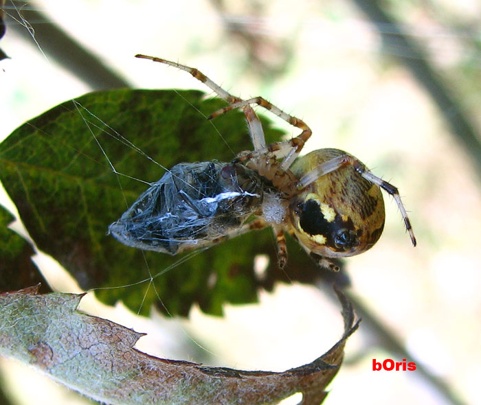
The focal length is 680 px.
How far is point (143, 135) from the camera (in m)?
0.036
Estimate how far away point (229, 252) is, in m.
0.039
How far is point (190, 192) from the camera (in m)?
0.035
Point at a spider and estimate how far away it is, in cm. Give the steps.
Position in the image: (265, 194)
Opposite edges: (141, 194), (399, 196)
Size in the image = √((399 − 141)² + (196 − 194)²) = 258 px
True size ≈ 1.4 cm
Depth = focal length × true size ÷ size in the image = 680 × 1.4 ÷ 258 = 3.7 cm
